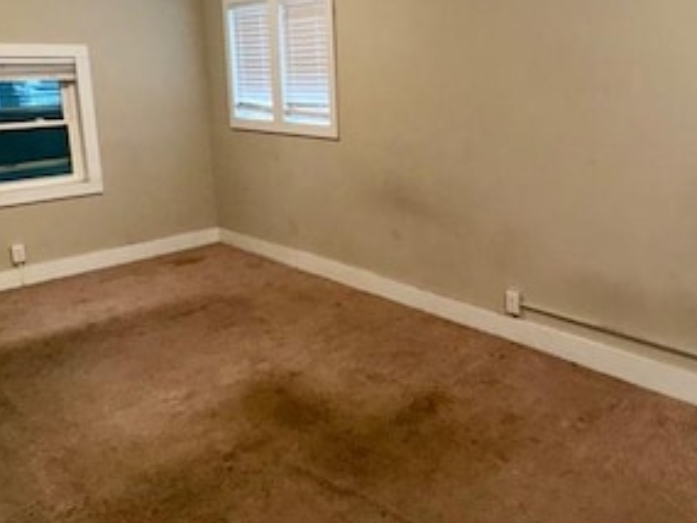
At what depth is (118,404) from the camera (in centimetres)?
303

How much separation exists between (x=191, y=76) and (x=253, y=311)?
2.24m

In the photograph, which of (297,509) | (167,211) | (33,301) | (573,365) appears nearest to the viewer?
(297,509)

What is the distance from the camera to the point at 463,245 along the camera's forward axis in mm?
3493

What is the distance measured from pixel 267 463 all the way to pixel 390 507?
534 mm

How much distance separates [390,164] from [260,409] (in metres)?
1.66

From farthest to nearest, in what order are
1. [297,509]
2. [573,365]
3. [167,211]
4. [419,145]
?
1. [167,211]
2. [419,145]
3. [573,365]
4. [297,509]

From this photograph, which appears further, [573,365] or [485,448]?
[573,365]

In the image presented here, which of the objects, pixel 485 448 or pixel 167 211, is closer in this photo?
pixel 485 448

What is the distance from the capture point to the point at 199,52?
5.13 m

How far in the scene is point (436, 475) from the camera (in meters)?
2.36

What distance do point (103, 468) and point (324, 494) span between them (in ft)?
2.83

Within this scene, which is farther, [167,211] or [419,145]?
[167,211]

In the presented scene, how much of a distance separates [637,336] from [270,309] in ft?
7.16

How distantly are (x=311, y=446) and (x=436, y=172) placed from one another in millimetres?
1673

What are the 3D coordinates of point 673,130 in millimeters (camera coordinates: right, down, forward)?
(1376, -550, 2411)

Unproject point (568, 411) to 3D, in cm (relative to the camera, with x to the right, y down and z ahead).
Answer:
(96, 63, 266)

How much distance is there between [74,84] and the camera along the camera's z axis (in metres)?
4.66

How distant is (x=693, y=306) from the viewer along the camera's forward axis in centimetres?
254

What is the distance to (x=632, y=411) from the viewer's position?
103 inches

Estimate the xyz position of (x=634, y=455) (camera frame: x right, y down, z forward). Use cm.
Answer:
(110, 73, 235)

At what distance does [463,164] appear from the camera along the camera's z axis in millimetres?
3364

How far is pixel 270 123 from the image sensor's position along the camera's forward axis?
4.70 meters
